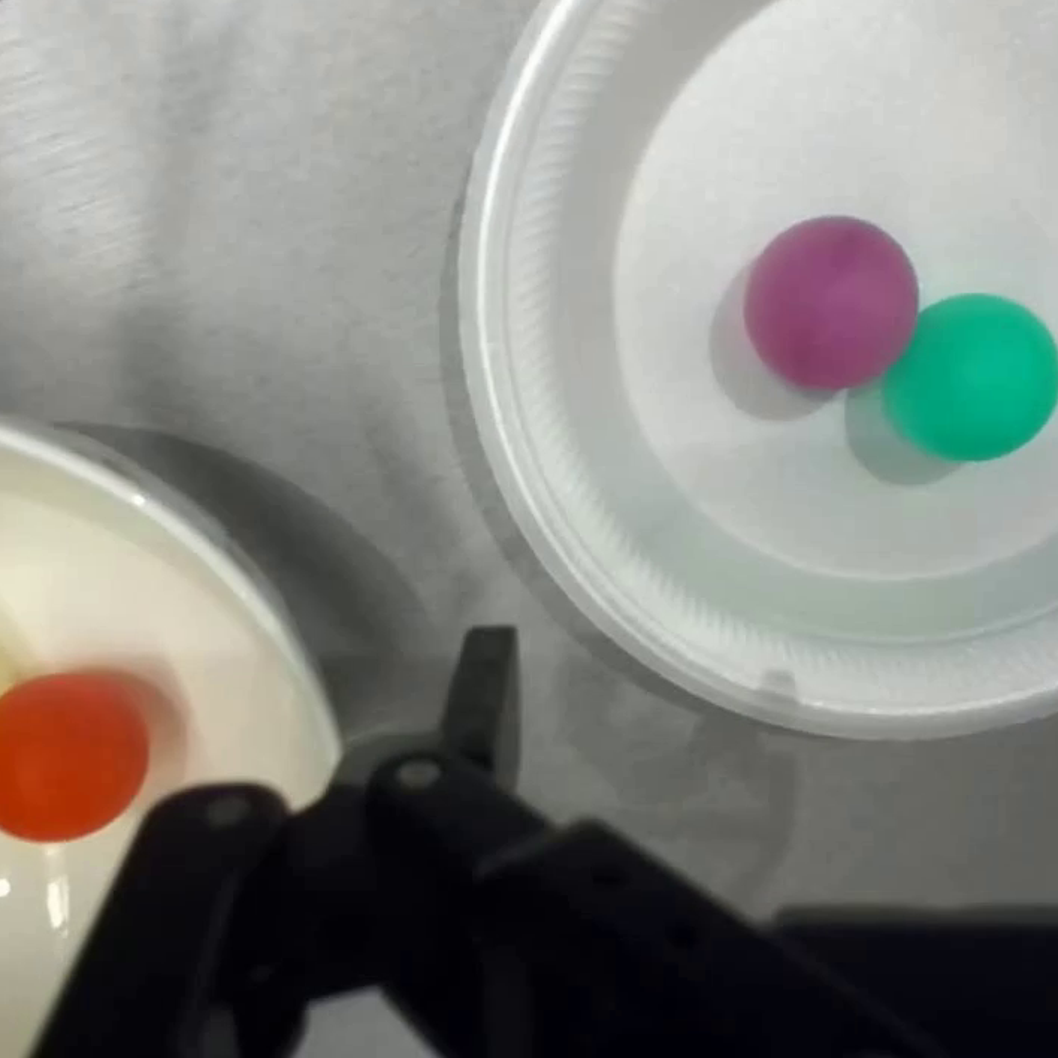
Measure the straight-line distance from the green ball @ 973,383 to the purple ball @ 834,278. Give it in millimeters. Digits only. 45
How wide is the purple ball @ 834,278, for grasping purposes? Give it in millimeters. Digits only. 37
